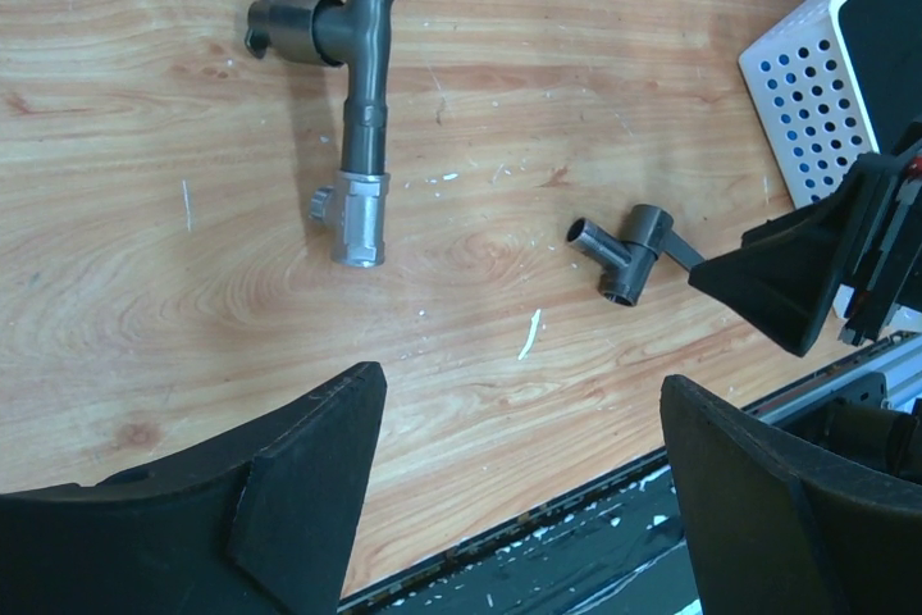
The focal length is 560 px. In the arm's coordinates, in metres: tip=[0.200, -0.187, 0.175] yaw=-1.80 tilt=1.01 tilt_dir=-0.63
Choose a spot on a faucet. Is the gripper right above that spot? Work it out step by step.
Faucet: pixel (327, 32)
Where the gripper would land: (357, 350)
Offset right in the picture ≈ -0.030 m
Offset up in the picture ≈ 0.138 m
Picture right, in the arm's axes = (cos(yaw), sin(yaw)) = (cos(-1.80), sin(-1.80)) = (-0.227, -0.974)
Picture up, in the arm's axes = (-sin(yaw), cos(yaw)) = (0.974, -0.227)
Move = offset right * picture right + offset up * picture up = -0.030 * (-0.227, -0.974) + 0.138 * (0.974, -0.227) = (0.141, -0.002) m
New position = tip + move = (0.200, -0.187) + (0.141, -0.002) = (0.341, -0.189) m
Length of the move = sqrt(0.141^2 + (-0.002)^2) = 0.141 m
Lined up (within 0.02 m)? 0.141 >= 0.02, so no
